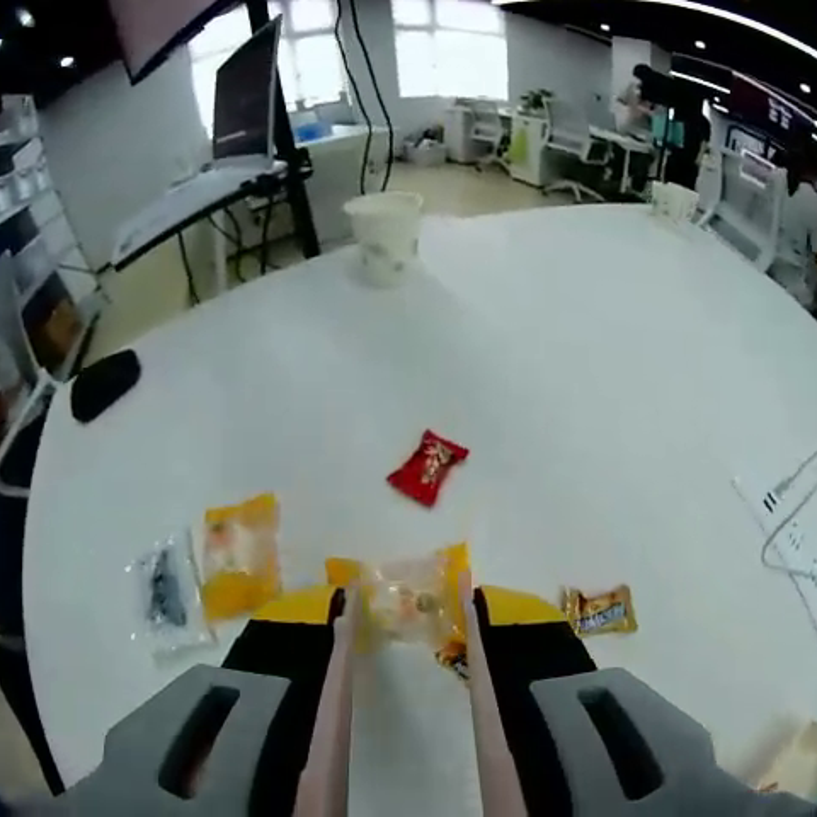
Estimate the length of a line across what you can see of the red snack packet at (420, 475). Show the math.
Physical span ≈ 3.9 cm
Edge pixels: (407, 496), (445, 440)
Span in pixels = √((445 − 407)² + (496 − 440)²) = 68 px
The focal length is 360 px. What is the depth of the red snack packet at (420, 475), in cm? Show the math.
Depth = focal length × physical span / span in pixels = 360 × 3.9 / 68 = 20.6 cm
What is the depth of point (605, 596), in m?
0.150
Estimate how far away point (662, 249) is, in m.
0.408
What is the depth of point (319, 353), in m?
0.285
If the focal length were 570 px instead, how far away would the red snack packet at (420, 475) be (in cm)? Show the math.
Depth = focal length × physical span / span in pixels = 570 × 3.9 / 68 = 32.7 cm
